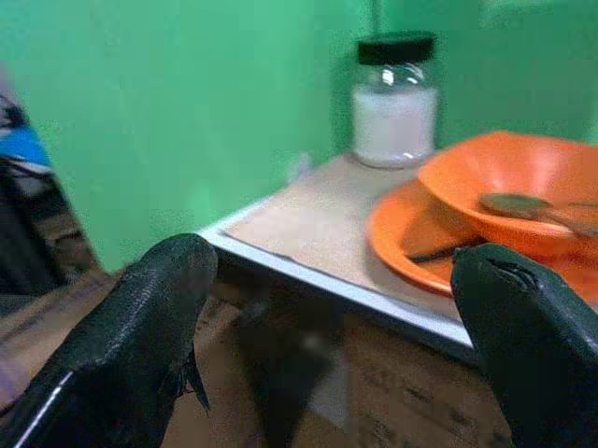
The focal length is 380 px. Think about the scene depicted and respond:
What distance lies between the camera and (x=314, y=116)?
489 millimetres

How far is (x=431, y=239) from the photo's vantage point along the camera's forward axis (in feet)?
1.125

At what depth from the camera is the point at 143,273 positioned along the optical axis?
0.243 ft

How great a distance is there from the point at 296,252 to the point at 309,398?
1.978 feet

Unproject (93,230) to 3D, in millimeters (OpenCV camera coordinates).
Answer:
(-186, 4, 338)

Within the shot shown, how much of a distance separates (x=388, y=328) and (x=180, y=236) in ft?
0.795

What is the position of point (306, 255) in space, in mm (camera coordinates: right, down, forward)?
(5, 28, 356)

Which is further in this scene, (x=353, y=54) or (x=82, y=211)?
(x=353, y=54)

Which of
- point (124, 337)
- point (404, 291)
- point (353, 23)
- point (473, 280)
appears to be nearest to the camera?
point (124, 337)

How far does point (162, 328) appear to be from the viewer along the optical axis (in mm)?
70

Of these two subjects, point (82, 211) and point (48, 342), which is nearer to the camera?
point (82, 211)

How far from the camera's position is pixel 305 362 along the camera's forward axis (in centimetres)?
82.4

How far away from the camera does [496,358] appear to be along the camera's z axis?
78 millimetres

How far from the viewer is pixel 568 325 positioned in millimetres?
63

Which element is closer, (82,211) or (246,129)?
(82,211)

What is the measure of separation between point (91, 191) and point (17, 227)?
31.01 inches

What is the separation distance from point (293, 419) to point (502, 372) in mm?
839

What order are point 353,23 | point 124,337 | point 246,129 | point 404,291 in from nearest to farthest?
point 124,337
point 404,291
point 246,129
point 353,23

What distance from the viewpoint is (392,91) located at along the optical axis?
458 mm

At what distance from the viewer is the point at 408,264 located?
305 mm

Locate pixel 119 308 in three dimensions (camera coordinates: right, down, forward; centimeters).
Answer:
(-3.1, 1.4, 6.5)

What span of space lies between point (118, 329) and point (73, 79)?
31.3 centimetres

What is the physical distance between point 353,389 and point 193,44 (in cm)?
58.1
